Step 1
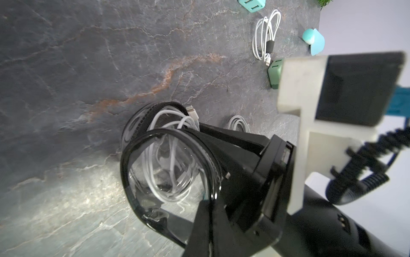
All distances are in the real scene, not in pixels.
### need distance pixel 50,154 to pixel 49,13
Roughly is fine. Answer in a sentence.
It's about 9 cm.

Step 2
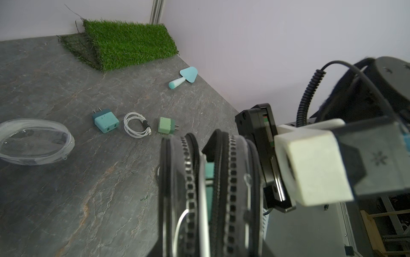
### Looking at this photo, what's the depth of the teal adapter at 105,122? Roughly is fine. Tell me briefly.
35 cm from the camera.

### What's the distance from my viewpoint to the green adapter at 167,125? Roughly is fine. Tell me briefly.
Approximately 43 cm.

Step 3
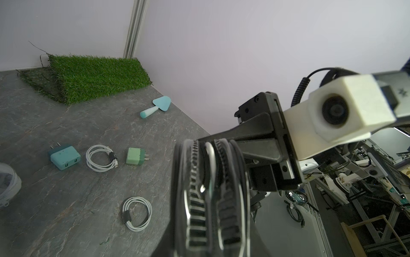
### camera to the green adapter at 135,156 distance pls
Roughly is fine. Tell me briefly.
Maybe 42 cm.

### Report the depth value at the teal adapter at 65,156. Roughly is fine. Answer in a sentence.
That's 33 cm.

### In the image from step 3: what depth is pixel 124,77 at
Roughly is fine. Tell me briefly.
60 cm.

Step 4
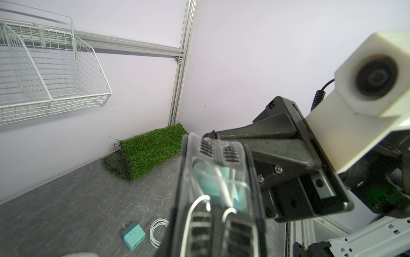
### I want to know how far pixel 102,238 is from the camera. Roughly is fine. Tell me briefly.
37 cm, roughly.

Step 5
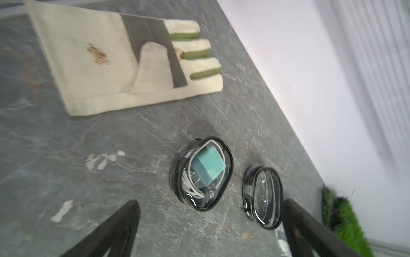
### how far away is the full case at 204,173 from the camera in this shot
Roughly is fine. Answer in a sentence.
It's roughly 20 cm from the lens.

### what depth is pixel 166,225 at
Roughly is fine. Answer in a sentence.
I'd estimate 19 cm.

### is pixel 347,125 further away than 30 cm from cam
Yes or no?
yes

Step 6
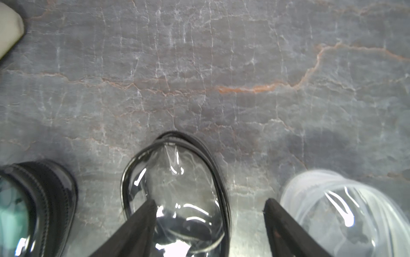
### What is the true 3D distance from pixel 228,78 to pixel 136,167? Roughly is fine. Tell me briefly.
11 cm or so.

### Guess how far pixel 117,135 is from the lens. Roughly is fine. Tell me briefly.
Roughly 14 cm from the viewpoint.

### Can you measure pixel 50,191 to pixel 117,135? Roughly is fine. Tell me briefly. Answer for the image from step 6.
Approximately 6 cm.

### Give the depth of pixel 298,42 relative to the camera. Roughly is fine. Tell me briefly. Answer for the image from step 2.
53 cm or so.

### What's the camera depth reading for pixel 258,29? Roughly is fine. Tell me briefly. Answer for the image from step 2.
Roughly 56 cm.

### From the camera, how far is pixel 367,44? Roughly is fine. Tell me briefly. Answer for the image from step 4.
Maybe 6 cm.

